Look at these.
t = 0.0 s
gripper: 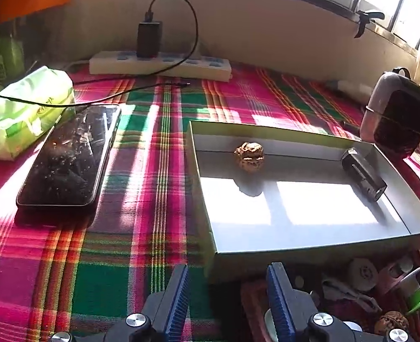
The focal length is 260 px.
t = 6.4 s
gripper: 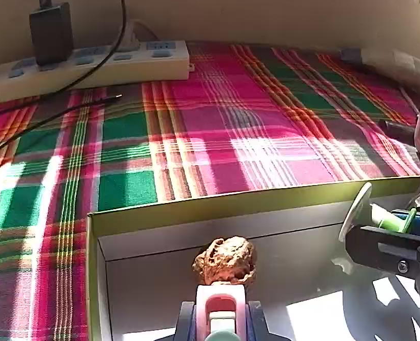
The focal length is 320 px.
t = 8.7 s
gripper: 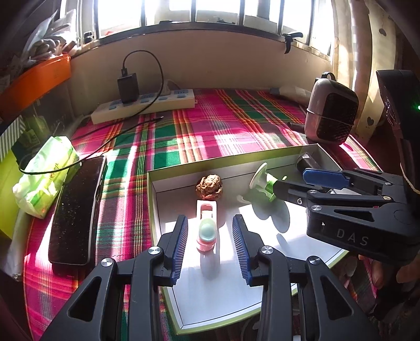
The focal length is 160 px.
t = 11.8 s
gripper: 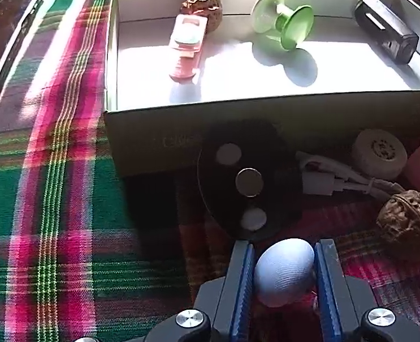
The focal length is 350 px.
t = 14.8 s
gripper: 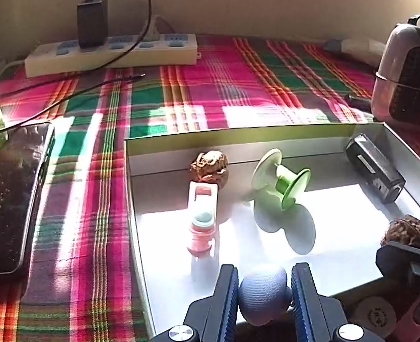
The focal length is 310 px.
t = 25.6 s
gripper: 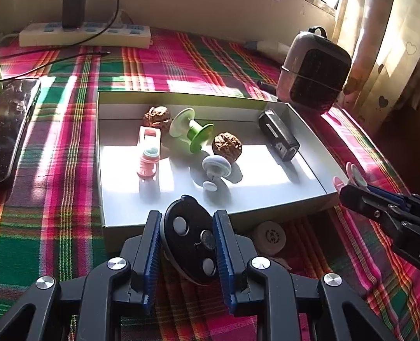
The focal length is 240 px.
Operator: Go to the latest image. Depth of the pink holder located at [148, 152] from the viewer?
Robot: Somewhere near 7.4 in.
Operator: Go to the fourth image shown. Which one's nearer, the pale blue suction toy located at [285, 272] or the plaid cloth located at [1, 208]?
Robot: It looks like the pale blue suction toy is nearer.
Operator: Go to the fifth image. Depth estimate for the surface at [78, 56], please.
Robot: Estimated at 15.3 in.
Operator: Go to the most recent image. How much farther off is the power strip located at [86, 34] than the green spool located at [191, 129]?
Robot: 4.2 in, approximately.
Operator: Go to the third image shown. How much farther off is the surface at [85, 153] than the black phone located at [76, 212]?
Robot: The surface at [85, 153] is 3.5 in farther back.
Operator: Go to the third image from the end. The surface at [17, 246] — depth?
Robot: Maybe 5.2 in.
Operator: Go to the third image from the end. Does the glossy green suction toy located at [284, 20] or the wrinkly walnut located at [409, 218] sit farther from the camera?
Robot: That's the glossy green suction toy.
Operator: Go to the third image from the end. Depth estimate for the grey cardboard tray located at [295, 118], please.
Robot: Maybe 5.7 in.
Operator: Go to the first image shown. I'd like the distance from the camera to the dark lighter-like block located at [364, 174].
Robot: Looks like 10.1 in.
